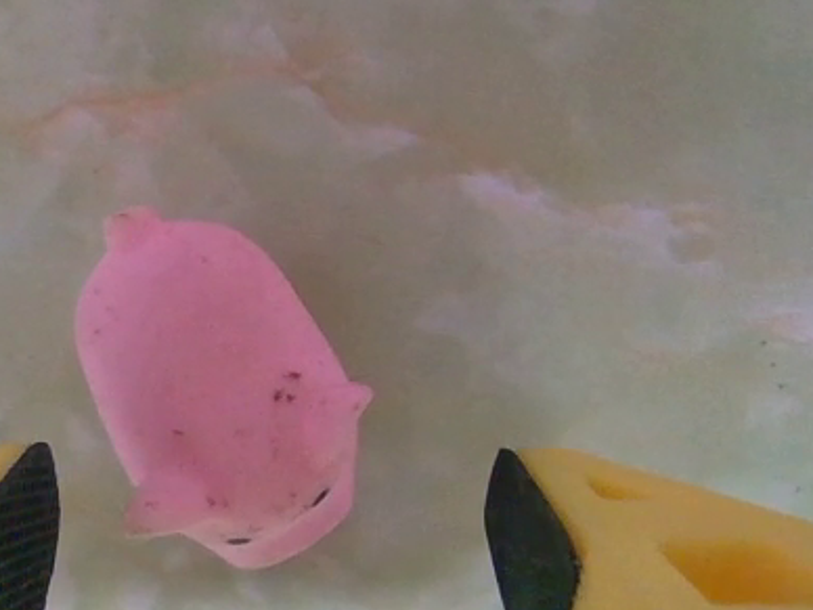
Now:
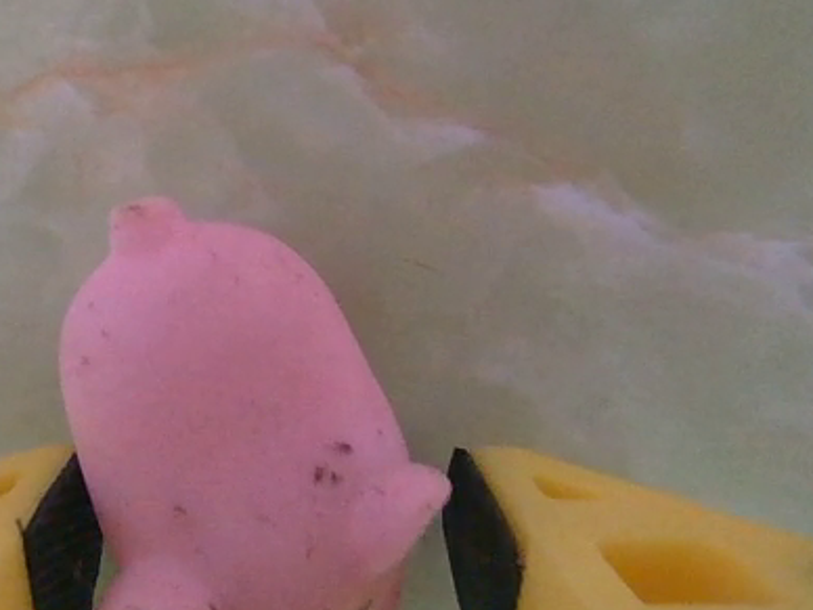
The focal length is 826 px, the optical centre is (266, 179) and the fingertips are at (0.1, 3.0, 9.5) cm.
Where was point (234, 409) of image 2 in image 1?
[211, 355]
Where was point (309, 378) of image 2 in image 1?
[266, 327]
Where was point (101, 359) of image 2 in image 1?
[108, 329]
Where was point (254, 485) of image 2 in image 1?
[231, 408]
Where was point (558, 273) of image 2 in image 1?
[480, 243]
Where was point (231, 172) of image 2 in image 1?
[218, 175]
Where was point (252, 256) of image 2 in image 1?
[216, 243]
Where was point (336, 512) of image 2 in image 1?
[292, 421]
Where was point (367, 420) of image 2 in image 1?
[311, 353]
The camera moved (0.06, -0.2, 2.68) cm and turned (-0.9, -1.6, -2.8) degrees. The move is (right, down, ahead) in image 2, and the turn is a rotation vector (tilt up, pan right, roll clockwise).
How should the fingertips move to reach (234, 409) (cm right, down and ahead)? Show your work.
In image 1: (211, 355)
Lens distortion: small
With the camera's turn undone = (211, 355) rotated by (0.9, 1.6, 2.8) degrees = (226, 339)
Parallax in y = 339 − 409 = -70 px
Pixels from centre = 339 − 179 = 160 px
Depth = (focal length × move down − pixels from centre × move ahead) / parallax = (826 × (-0.2) − 160 × 2.68) / (-70) = (-165.2 − 428.8) / (-70) = -594 / (-70) = 8.5 cm
Right of the camera = (x − centre x) × depth / focal length = (234 − 266) × 8.5 / 826 = -0.3 cm
Down from the camera = (y − centre y) × depth / focal length = (409 − 179) × 8.5 / 826 = 2.4 cm
Offset = (right, down, depth) − fingertips = (-0.3, 2.4, 8.5) − (0.1, 3.0, 9.5) = (-0.4, -0.6, -1.0) cm
Would closing now pinch that exact spot? maybe
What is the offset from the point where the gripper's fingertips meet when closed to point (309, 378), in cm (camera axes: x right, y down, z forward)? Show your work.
In image 1: (266, 327)
Lens distortion: small
With the camera's turn undone = (266, 327) rotated by (0.9, 1.6, 2.8) degrees = (282, 314)
Parallax in y = 314 − 378 = -64 px
Pixels from centre = 314 − 179 = 135 px
Depth = (focal length × move down − pixels from centre × move ahead) / parallax = (826 × (-0.2) − 135 × 2.68) / (-64) = (-165.2 − 361.8) / (-64) = -527 / (-64) = 8.2 cm
Right of the camera = (x − centre x) × depth / focal length = (309 − 266) × 8.2 / 826 = 0.4 cm
Down from the camera = (y − centre y) × depth / focal length = (378 − 179) × 8.2 / 826 = 2.0 cm
Offset = (right, down, depth) − fingertips = (0.4, 2.0, 8.2) − (0.1, 3.0, 9.5) = (0.3, -1.0, -1.3) cm
Would closing now pinch that exact spot? maybe
